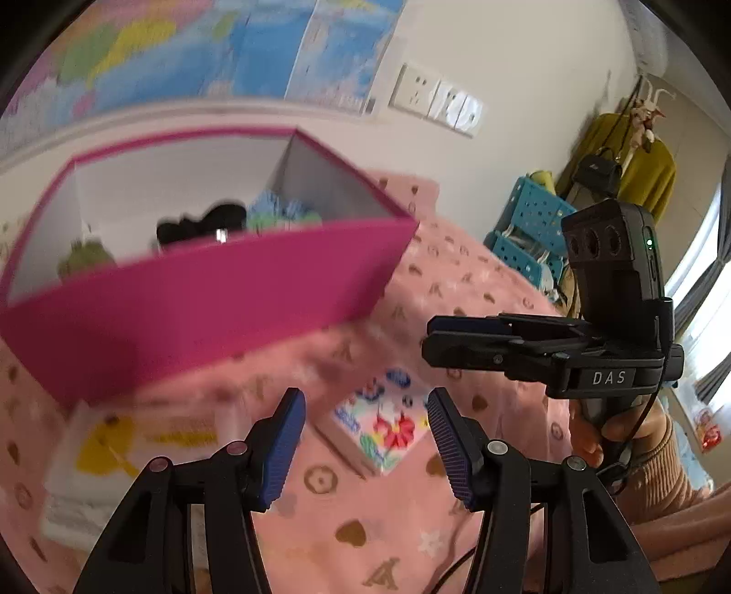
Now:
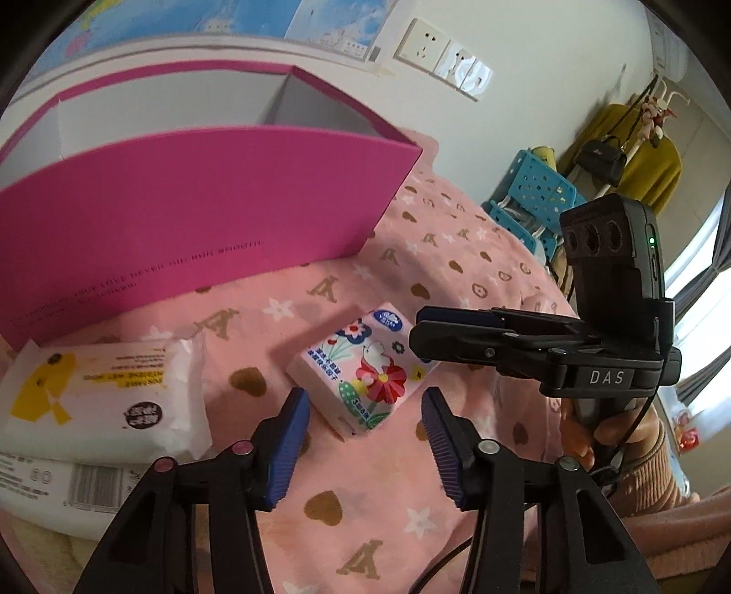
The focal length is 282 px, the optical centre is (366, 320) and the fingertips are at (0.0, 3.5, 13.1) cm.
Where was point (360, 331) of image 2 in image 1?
[375, 390]
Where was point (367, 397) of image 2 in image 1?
[383, 446]
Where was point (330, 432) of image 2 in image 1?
[354, 474]
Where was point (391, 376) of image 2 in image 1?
[402, 426]
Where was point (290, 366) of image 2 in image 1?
[320, 423]
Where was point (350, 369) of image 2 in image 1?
[368, 423]
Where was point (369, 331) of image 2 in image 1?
[382, 390]
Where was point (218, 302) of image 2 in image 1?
[252, 368]
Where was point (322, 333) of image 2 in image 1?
[343, 393]
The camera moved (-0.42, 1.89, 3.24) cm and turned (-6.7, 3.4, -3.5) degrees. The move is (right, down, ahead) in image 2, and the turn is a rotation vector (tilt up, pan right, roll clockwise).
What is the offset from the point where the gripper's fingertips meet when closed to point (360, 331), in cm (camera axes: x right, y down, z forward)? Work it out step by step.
Match in image 1: (375, 390)
Lens distortion: too large to triangulate
Depth by eye: about 15.4 cm
Right of the camera = (x - centre x) * depth / focal length = (360 - 366) * 15.4 / 282 = -0.3 cm
Down from the camera = (y - centre y) * depth / focal length = (331 - 320) * 15.4 / 282 = 0.6 cm
From the fingertips = (right, down, depth) - fingertips = (-0.3, 0.6, 15.4) - (0.0, 3.5, 13.1) = (-0.3, -2.9, 2.3) cm
Between the fingers? no
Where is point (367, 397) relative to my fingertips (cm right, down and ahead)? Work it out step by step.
Match in image 1: (383, 446)
Lens distortion: too large to triangulate
Depth by eye: about 13.2 cm
Right of the camera = (x - centre x) * depth / focal length = (367 - 366) * 13.2 / 282 = 0.0 cm
Down from the camera = (y - centre y) * depth / focal length = (397 - 320) * 13.2 / 282 = 3.6 cm
From the fingertips = (right, down, depth) - fingertips = (0.0, 3.6, 13.2) - (0.0, 3.5, 13.1) = (0.0, 0.1, 0.1) cm
Between the fingers? yes
